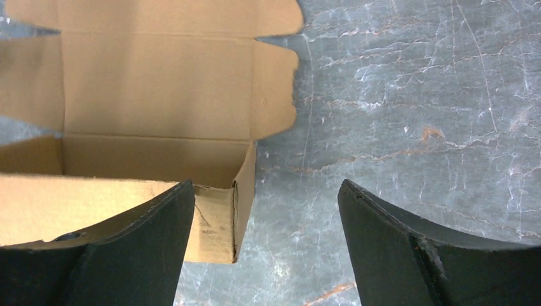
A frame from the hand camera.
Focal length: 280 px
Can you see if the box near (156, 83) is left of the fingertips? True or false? True
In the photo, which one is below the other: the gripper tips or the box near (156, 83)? The gripper tips appear below the box near (156, 83) in the photo.
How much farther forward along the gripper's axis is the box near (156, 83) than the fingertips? Still 120 mm.
